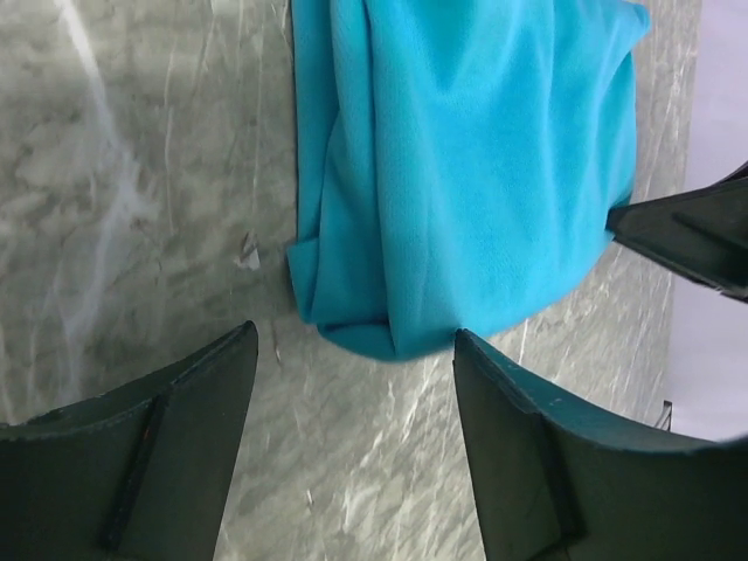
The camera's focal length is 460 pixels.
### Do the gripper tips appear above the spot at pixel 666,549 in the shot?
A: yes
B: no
A

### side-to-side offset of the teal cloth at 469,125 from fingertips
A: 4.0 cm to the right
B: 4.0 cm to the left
A

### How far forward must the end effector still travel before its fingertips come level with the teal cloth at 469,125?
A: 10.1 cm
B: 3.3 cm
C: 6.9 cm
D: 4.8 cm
C

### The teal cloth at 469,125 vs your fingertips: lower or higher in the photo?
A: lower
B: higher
B

